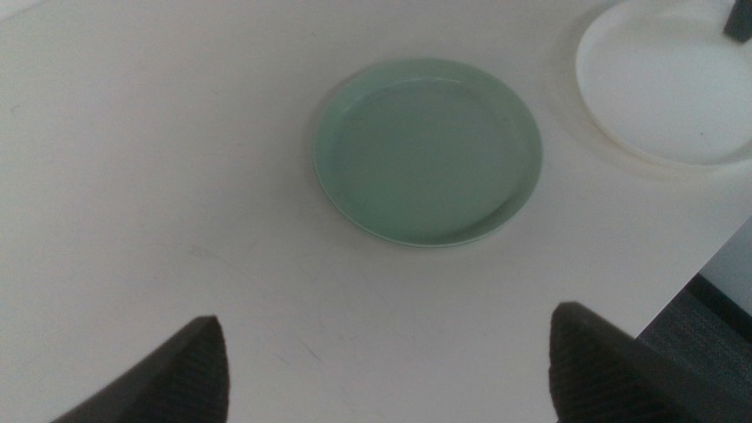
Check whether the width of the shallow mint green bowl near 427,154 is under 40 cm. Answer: Yes
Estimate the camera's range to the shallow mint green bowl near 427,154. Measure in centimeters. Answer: 45.9 cm
